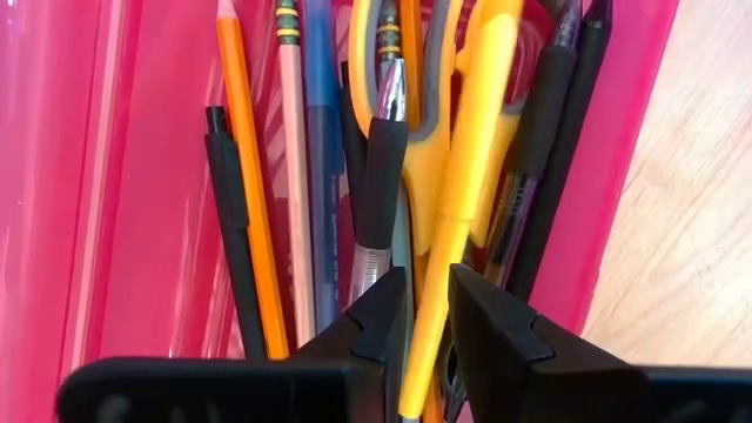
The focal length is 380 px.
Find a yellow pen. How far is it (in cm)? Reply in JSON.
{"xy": [491, 53], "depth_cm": 10.3}
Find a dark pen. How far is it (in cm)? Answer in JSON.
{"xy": [223, 156], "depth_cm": 12.8}
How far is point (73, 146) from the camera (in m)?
0.140
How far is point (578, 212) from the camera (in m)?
0.135
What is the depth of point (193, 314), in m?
0.148
